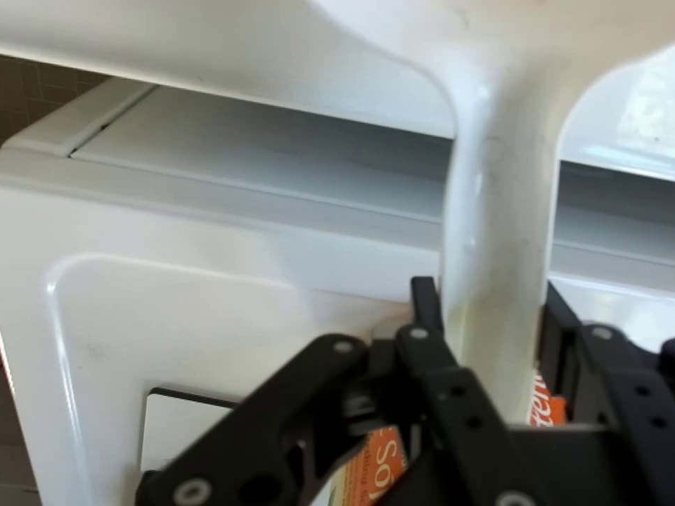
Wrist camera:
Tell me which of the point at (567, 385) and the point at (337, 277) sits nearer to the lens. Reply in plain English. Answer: It looks like the point at (567, 385) is nearer.
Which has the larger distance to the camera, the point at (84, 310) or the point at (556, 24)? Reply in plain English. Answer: Probably the point at (84, 310).
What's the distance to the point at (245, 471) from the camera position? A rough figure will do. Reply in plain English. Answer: Estimated at 9 centimeters.
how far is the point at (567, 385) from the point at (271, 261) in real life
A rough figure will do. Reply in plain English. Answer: Looks like 20 centimeters.
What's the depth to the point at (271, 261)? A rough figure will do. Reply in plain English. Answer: It's about 30 centimeters away.
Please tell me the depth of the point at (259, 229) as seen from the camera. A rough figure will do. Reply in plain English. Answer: Depth: 28 centimeters.
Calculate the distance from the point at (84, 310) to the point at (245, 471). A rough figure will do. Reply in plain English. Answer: Roughly 28 centimeters.
